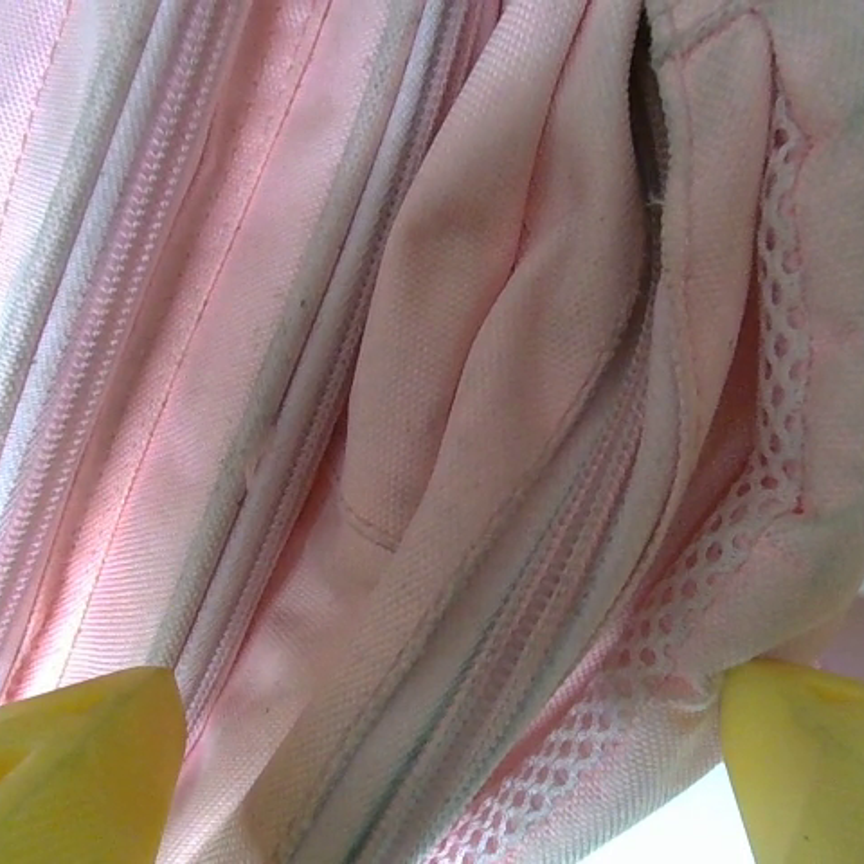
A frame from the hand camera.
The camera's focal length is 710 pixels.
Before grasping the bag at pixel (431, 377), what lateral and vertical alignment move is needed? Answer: 0.002 meters to the left, 0.037 meters up.
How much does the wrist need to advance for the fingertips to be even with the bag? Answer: Approximately 0.022 meters.
